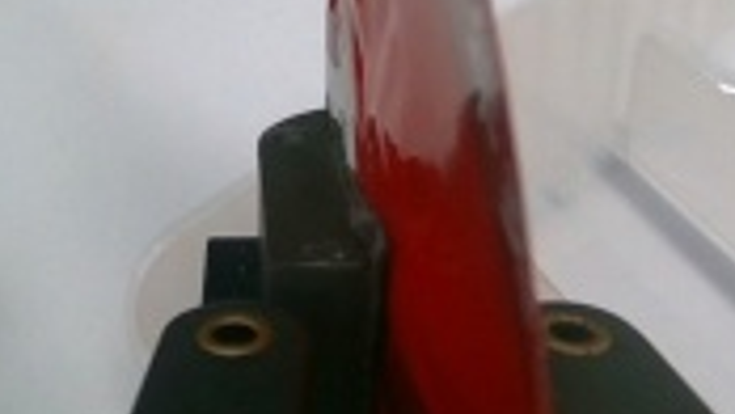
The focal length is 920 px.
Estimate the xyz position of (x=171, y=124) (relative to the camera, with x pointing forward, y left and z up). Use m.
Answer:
(0.354, 0.077, 0.032)

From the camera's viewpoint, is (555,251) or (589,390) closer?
(589,390)

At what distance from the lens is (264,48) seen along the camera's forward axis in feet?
1.211

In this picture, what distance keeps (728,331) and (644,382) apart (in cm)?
23.6

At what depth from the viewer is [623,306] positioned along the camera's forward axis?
0.299 meters

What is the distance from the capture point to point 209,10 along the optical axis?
1.259 ft

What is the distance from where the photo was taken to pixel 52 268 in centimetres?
32.8

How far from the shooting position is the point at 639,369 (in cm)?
7.4

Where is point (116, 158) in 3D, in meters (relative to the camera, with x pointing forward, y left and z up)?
(0.350, 0.098, 0.019)

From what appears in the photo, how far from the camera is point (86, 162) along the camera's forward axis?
35.0 centimetres

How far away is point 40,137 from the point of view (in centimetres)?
35.9

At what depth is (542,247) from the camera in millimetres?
311

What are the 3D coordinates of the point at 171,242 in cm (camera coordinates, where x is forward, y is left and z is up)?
(21.8, 4.7, -0.9)

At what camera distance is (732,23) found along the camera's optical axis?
0.305 metres

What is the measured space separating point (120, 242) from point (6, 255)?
1.77 inches

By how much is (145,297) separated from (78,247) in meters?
0.127

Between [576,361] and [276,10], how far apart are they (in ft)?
1.059

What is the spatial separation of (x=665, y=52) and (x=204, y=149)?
167 millimetres
